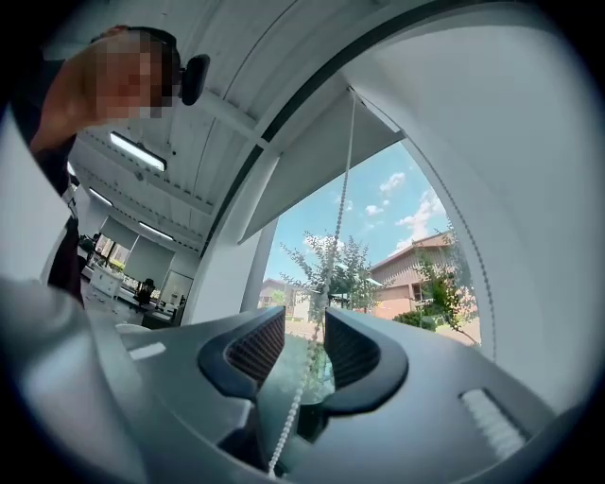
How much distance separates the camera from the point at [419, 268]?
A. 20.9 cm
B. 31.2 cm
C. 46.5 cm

B

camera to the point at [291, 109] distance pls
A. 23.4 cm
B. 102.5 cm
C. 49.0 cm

B

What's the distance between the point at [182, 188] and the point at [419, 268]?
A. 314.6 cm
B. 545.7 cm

A

